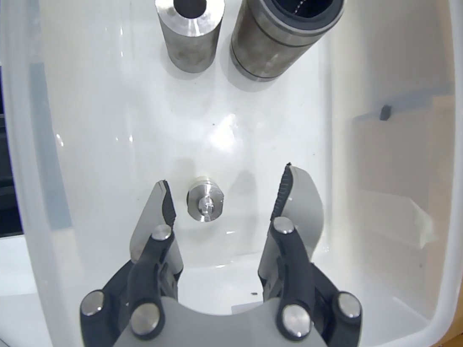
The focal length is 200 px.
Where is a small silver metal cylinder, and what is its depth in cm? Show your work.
Location: (189, 1)
Opposite edges: (161, 28), (223, 12)
Apparent span = sqrt((223 - 161)**2 + (28 - 12)**2) = 64 px
Real span ~ 3.6 cm
Distance from the camera = focal length * real span / apparent span = 200 * 3.6 / 64 = 11.2 cm
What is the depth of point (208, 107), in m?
0.165
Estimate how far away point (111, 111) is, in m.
0.155
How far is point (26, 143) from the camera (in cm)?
6.2
